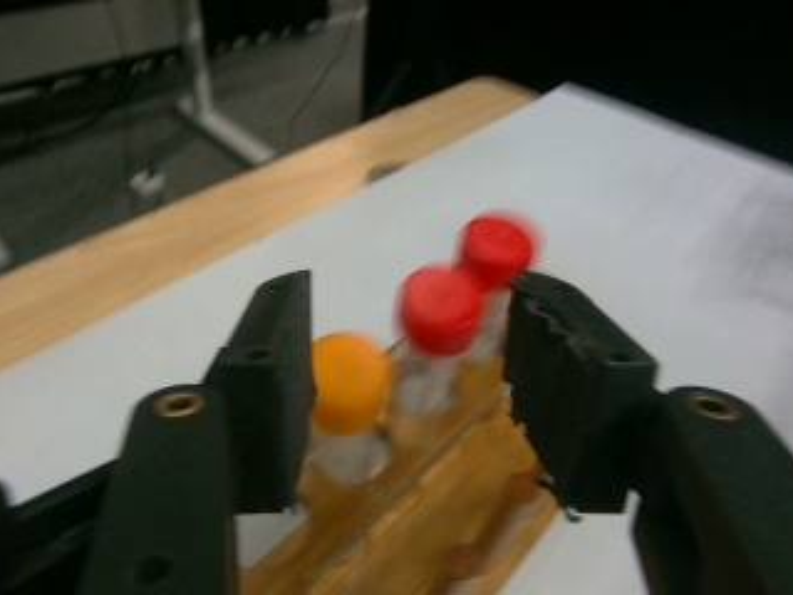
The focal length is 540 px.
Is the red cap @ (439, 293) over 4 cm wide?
no
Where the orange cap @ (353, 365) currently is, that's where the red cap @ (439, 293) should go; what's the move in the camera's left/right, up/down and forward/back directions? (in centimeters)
2.0 cm left, 1.6 cm down and 1.0 cm back
